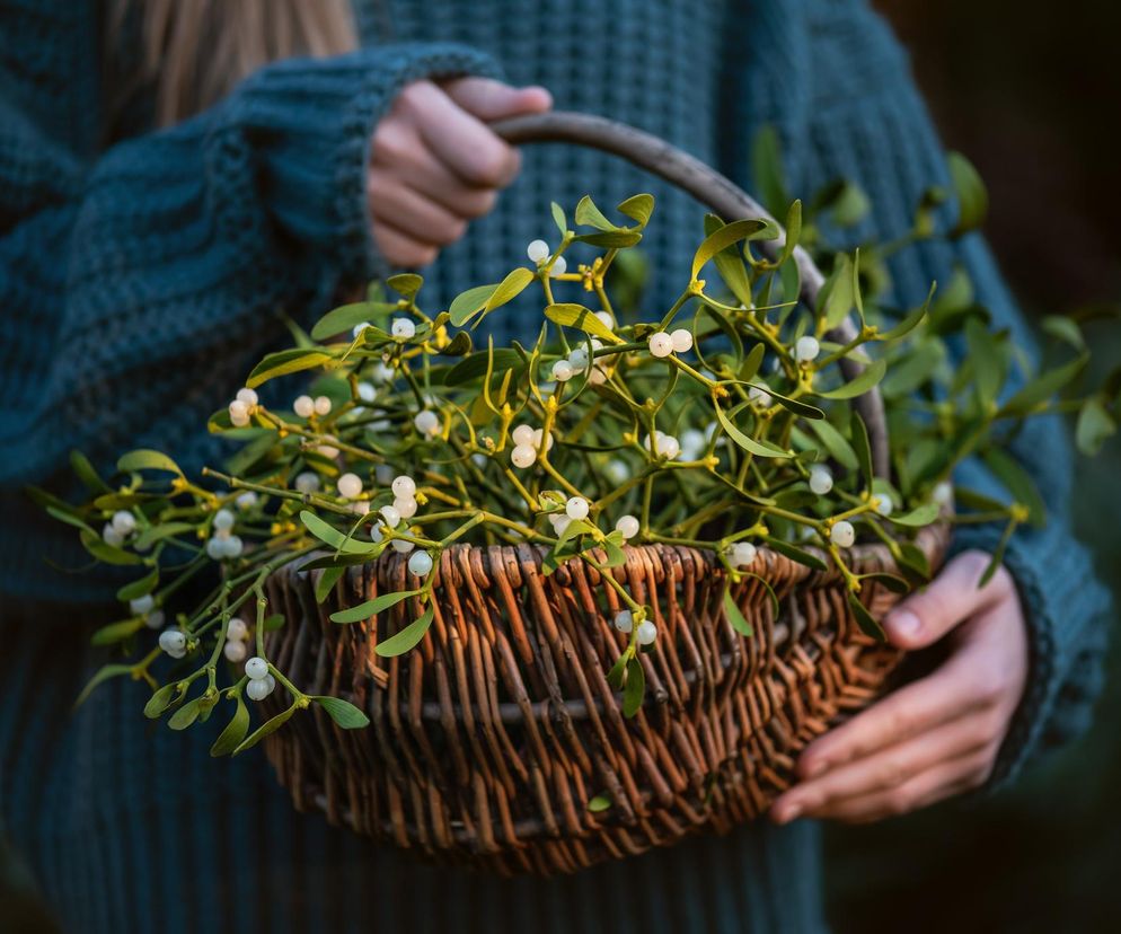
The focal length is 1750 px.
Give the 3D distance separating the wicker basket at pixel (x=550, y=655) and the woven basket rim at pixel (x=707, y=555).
7.9 centimetres

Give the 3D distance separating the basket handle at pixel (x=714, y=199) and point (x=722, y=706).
23.1 centimetres

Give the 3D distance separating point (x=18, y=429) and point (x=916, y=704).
52.2 centimetres

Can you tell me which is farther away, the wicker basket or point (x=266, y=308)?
point (x=266, y=308)

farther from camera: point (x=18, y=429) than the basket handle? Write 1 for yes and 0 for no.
1

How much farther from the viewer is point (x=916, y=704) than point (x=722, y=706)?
13.5 centimetres

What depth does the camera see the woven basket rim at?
73.7 centimetres

